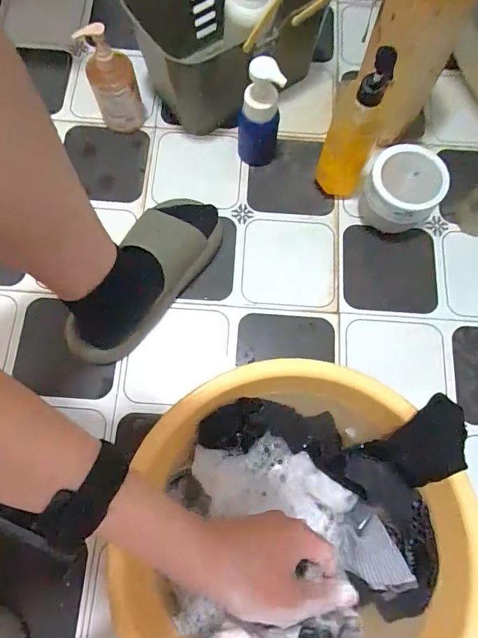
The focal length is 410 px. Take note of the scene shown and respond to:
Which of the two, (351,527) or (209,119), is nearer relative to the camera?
(351,527)

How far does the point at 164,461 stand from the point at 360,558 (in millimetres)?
225

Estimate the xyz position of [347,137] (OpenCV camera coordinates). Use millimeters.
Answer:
(145, -242, 544)

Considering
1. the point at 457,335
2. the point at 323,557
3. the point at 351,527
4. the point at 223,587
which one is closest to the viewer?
the point at 223,587

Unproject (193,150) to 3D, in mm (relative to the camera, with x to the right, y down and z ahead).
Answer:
(-74, -272, 662)

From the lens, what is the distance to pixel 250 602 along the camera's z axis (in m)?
0.28

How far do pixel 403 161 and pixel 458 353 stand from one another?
273 millimetres

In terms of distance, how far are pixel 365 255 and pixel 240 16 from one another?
377mm

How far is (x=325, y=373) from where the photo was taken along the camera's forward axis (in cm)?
42.9

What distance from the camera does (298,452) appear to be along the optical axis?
456 mm

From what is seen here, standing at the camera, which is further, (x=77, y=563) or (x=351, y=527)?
(x=77, y=563)

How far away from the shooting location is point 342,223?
0.62m

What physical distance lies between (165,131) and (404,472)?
23.67 inches

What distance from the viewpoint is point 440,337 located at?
1.874ft

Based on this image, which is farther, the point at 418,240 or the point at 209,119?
the point at 209,119

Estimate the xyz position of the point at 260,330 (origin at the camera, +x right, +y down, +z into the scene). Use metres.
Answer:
(0.031, 0.017, 0.585)

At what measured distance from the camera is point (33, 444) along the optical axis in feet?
0.83

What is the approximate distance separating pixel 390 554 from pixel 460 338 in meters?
0.31

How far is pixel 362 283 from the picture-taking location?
0.64 meters

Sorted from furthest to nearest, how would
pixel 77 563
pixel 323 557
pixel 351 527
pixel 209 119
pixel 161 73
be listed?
pixel 209 119 > pixel 161 73 > pixel 77 563 > pixel 351 527 > pixel 323 557

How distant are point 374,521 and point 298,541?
0.483ft

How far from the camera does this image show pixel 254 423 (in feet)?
1.51

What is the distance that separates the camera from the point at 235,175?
2.156ft
